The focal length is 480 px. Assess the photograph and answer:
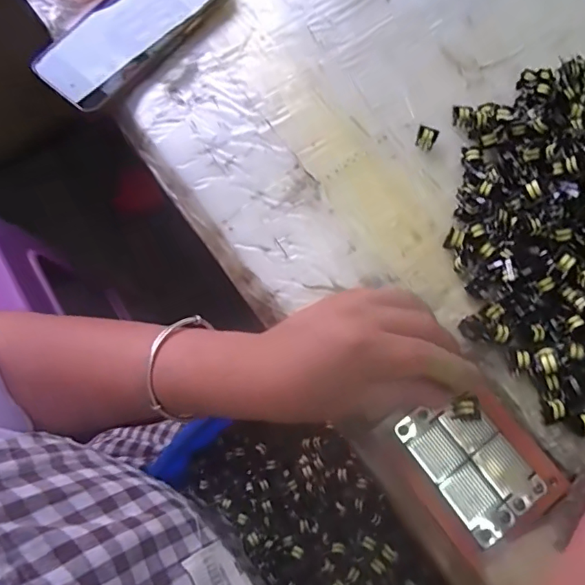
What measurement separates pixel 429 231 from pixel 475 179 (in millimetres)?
48

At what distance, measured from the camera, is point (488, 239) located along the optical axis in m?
0.310

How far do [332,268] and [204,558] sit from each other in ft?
0.606

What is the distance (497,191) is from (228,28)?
0.252m

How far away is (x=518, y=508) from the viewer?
26.5cm

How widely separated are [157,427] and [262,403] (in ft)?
1.003

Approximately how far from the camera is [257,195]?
0.349m

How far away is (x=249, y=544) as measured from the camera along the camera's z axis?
15.81 inches

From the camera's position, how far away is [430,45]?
38.1 cm

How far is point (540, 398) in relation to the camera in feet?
0.910

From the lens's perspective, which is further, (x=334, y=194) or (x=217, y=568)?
(x=334, y=194)

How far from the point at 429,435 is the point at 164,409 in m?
0.158

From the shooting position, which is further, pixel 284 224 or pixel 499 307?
pixel 284 224

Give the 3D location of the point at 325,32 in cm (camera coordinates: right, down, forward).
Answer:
(2.8, -21.4, 39.9)

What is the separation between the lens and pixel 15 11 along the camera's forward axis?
0.833m

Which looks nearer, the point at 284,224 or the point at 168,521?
the point at 168,521

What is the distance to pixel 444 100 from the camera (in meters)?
0.362

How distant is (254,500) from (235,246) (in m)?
0.233

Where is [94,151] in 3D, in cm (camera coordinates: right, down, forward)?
(-47.8, -34.2, 121.4)

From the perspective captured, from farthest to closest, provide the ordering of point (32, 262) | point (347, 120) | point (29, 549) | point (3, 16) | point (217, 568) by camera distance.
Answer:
point (3, 16) → point (32, 262) → point (347, 120) → point (217, 568) → point (29, 549)

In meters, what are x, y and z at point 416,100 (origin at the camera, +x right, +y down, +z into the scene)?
(0.095, -0.147, 0.366)

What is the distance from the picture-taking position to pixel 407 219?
1.090 feet

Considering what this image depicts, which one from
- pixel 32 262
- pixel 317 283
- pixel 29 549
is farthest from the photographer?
pixel 32 262
